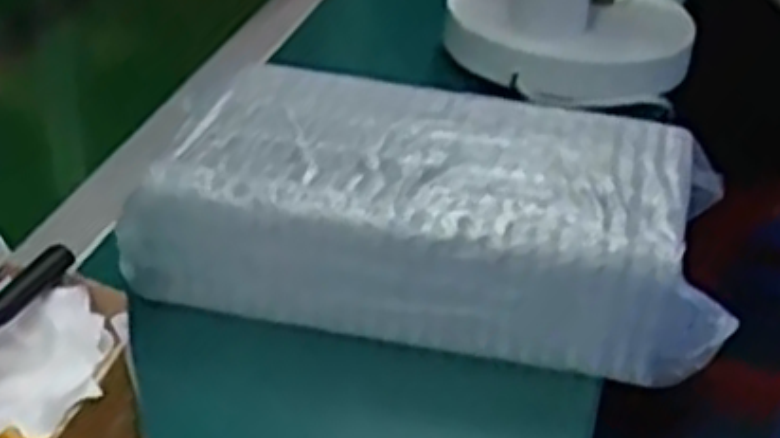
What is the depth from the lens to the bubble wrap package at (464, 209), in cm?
70.3
